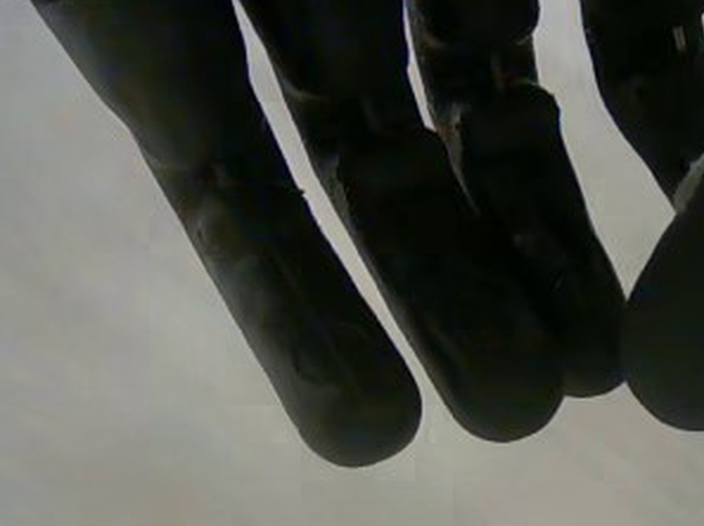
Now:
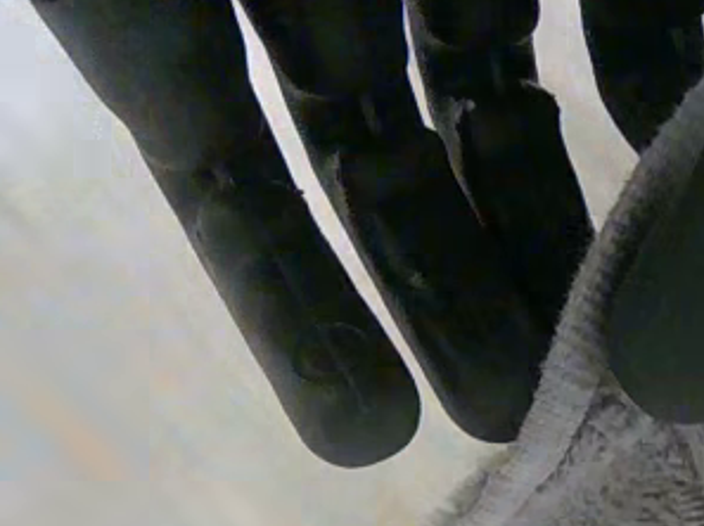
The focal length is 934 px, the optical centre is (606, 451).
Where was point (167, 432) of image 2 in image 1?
out of view
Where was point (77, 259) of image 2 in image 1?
[238, 508]
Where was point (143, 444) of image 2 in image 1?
out of view
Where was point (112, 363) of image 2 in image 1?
out of view
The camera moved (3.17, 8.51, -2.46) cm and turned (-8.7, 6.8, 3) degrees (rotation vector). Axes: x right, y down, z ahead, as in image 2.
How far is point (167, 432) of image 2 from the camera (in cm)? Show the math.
Match in image 1: out of view, so can't triangulate
Depth: about 58.0 cm
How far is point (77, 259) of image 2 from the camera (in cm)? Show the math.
Match in image 1: (238, 508)
Lens distortion: small
With the camera's turn undone = (238, 508) rotated by (8.7, -6.8, -3) degrees = (103, 388)
Shift in y = 388 - 259 = 129 px
Pixels from centre = 388 - 451 = -63 px
Depth = (focal length * move down - pixels from centre * move ahead) / shift = (934 * 8.51 - (-63) * (-2.46)) / 129 = (7948.34 - 154.98) / 129 = 7793.36 / 129 = 60.4 cm
